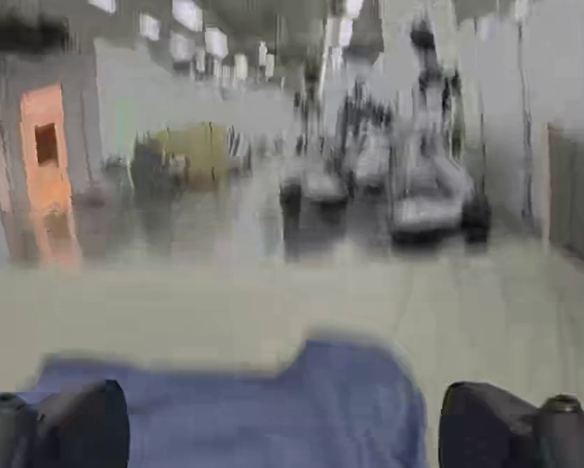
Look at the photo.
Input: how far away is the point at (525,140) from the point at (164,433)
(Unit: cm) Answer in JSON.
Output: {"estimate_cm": 331.6}
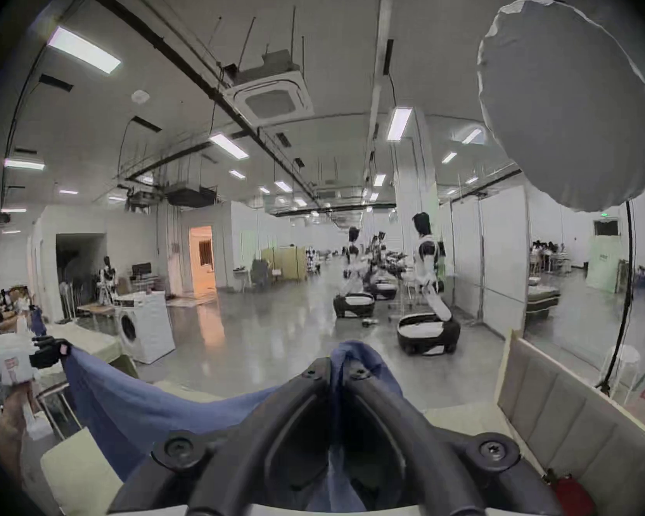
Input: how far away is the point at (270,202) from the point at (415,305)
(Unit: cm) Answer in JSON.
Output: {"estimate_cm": 644.0}
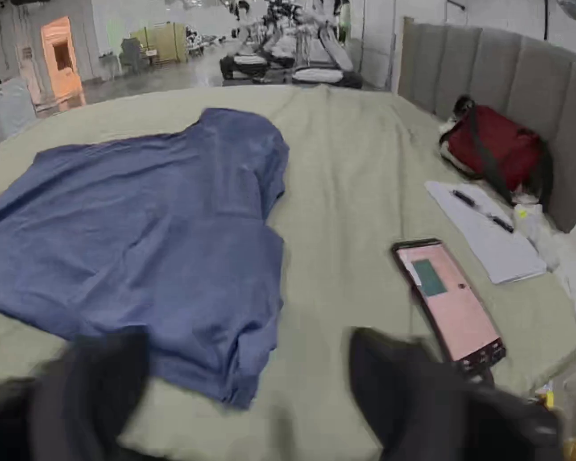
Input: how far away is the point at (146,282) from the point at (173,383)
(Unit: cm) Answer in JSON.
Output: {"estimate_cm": 9.8}
